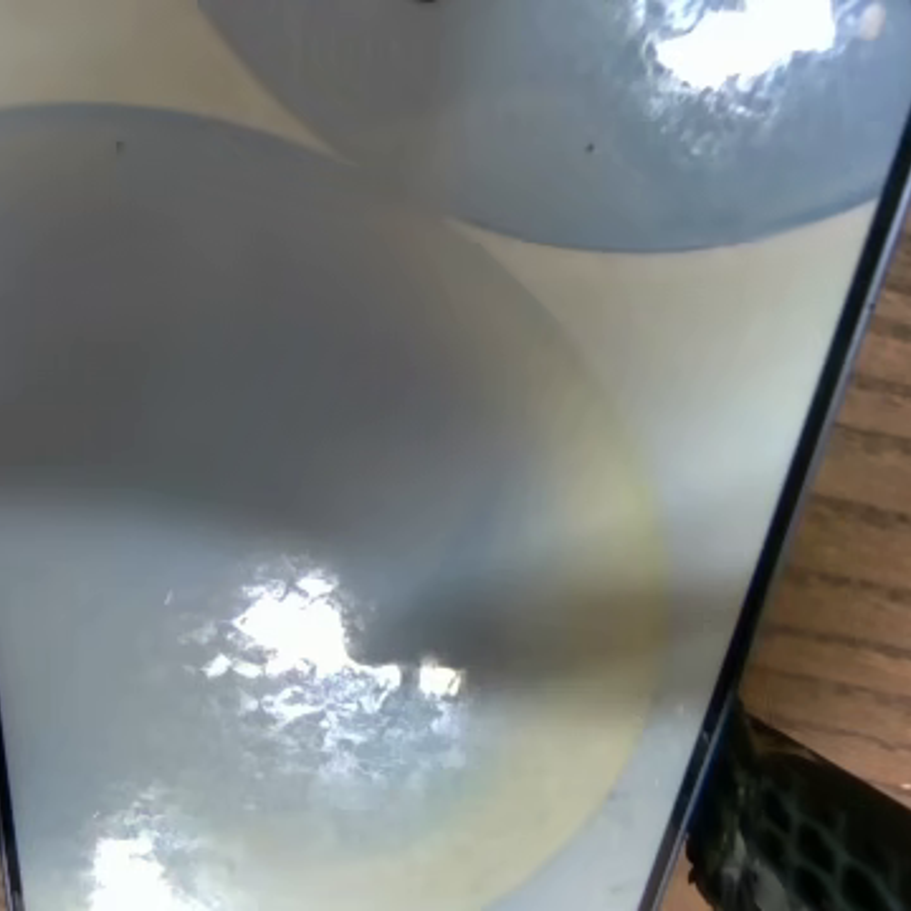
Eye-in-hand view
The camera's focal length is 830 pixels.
### how far is the phone off the gripper centerline, left or right? Tell me briefly.
Relative to the jaws, the side-to-side position of the phone is 5 millimetres right.

